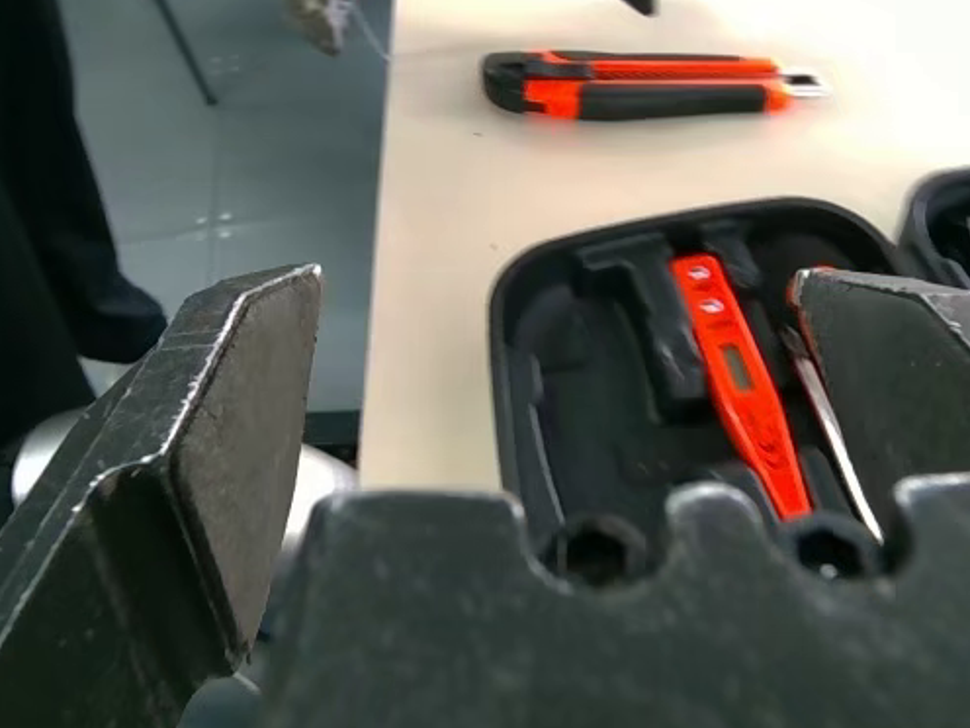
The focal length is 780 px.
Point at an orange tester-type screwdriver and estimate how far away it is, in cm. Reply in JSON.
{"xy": [740, 384], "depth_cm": 23.7}
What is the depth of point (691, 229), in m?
0.27
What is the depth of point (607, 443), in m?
0.24
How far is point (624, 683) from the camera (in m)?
0.04
